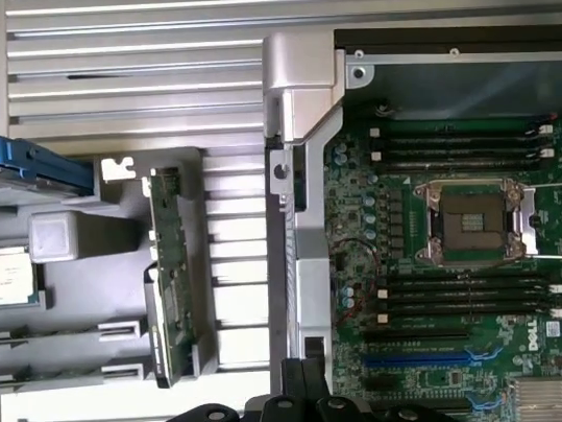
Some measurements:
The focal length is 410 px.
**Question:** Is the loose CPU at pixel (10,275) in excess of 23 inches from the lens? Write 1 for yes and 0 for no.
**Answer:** 0

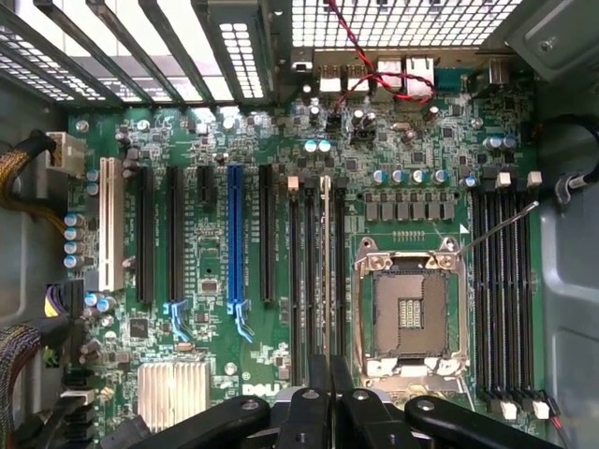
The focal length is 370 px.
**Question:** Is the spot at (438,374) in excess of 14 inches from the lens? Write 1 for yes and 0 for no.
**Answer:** 0

